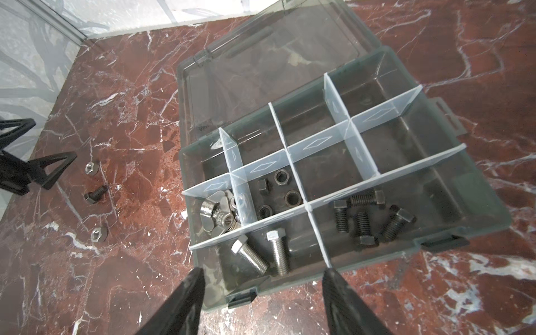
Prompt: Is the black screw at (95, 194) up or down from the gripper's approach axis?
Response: down

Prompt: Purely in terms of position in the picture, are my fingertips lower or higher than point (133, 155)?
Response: lower

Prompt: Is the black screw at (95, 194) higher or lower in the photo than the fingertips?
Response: higher

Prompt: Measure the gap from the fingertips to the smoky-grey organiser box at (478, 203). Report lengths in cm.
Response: 21.7 cm

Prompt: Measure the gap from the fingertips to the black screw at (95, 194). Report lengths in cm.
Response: 42.4 cm

